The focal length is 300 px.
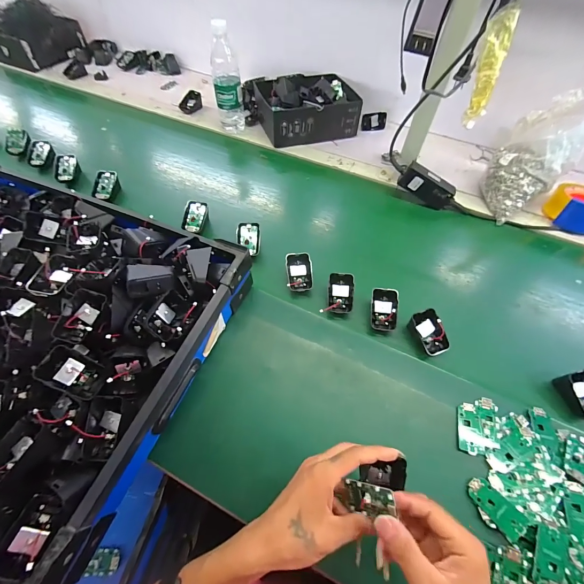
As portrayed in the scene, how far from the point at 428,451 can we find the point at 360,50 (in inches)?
43.01

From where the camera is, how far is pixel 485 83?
0.716 ft

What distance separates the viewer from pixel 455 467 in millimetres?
394

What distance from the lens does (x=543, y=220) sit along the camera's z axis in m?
0.66

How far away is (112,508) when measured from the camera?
0.35m

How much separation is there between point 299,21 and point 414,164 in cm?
65.1

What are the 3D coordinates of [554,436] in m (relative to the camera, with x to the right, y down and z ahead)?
(0.358, 0.197, 0.404)

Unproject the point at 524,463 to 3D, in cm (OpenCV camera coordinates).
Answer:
(30.2, 22.3, 38.5)

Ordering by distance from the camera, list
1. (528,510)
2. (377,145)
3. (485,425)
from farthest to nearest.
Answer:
1. (377,145)
2. (485,425)
3. (528,510)

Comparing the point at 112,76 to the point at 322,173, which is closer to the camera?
the point at 322,173

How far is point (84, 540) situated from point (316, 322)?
395mm

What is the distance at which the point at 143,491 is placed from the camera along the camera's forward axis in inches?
18.45

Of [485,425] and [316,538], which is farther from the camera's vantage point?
[485,425]

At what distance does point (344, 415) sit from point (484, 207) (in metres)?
0.56

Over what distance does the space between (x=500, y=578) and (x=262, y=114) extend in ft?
3.21

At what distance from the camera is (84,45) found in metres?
1.09

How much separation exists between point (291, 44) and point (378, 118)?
15.42 inches

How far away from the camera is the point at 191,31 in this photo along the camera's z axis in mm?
939

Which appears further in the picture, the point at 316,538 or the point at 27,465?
the point at 27,465

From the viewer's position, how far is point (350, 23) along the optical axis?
2.896 ft

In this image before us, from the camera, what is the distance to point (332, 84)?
82.3cm

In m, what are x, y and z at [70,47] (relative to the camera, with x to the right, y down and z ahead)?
(-0.790, -0.870, 1.055)

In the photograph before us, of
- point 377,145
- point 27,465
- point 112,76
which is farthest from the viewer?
point 112,76
